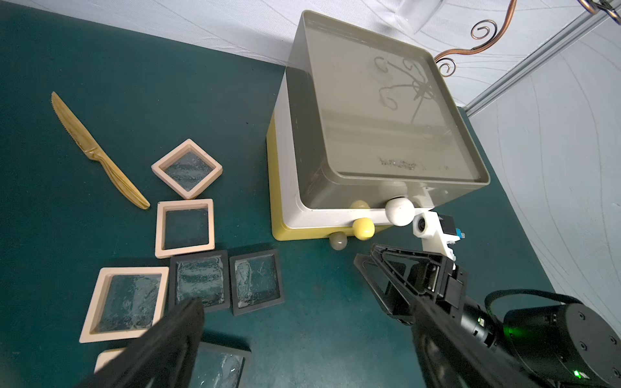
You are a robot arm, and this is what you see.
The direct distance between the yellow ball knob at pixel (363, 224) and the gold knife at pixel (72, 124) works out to 429 millimeters.
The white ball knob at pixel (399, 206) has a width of 29 millimeters.
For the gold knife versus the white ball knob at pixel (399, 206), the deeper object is the gold knife.
